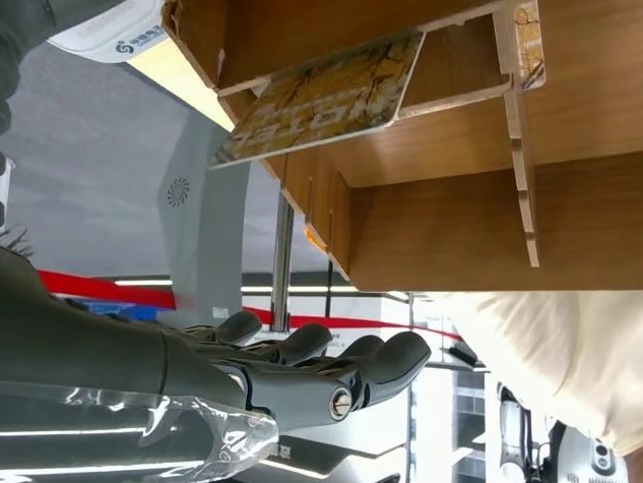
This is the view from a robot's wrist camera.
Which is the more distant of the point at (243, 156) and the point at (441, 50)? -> the point at (441, 50)
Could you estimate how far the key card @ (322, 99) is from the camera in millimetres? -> 123 mm
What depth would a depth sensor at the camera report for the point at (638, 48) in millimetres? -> 168 mm
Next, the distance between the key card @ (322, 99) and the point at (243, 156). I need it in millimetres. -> 28 mm
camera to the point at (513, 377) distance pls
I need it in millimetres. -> 667 mm
